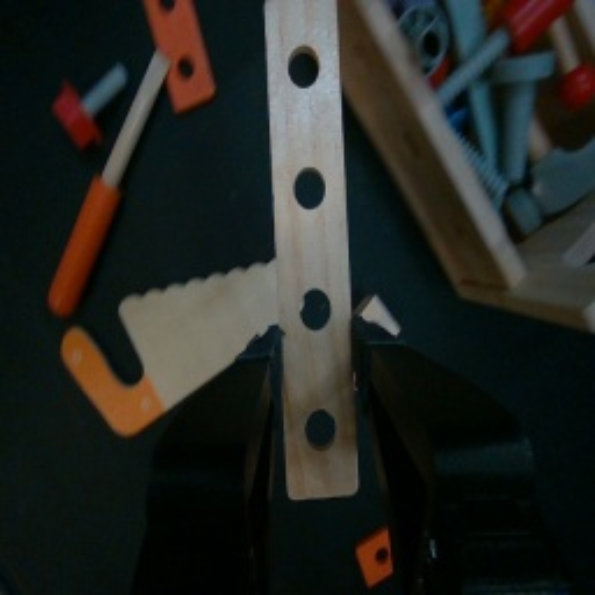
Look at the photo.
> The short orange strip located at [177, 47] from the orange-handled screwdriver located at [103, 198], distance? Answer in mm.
96
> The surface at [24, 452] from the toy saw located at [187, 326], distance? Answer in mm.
141
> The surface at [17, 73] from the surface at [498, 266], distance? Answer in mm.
338
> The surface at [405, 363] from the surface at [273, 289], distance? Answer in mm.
183
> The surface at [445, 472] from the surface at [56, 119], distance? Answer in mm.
304
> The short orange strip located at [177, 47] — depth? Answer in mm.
258
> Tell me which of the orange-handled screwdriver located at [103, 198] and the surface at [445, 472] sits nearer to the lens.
surface at [445, 472]
